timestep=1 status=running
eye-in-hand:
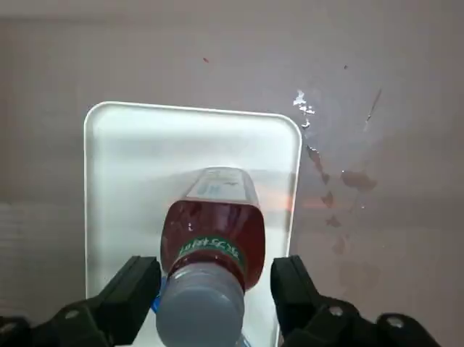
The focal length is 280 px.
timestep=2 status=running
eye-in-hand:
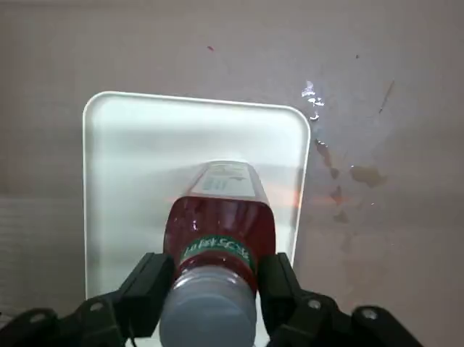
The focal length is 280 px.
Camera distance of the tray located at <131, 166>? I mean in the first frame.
Depth: 356 millimeters.

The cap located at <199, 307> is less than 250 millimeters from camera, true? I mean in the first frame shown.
Yep

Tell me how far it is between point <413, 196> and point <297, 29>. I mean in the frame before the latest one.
~259 millimeters

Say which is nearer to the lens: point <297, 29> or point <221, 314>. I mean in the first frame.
Point <221, 314> is closer to the camera.

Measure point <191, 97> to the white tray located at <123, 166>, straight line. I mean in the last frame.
About 119 millimeters.

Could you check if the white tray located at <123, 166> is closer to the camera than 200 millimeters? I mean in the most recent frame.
Nope

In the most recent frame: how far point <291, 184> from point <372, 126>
About 119 millimeters, straight-line.

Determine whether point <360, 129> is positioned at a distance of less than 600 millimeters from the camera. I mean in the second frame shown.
Yep

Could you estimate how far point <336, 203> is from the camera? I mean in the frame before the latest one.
Looks like 365 millimeters.

